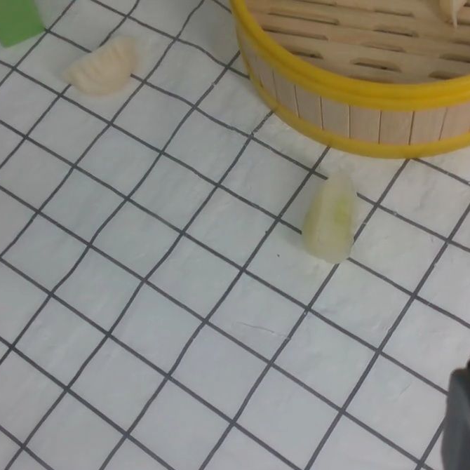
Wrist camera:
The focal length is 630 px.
the dumpling located at <97, 74> measured length (centimetres): 5.1
the dumpling located at <97, 74> camera range (centimetres): 44.7
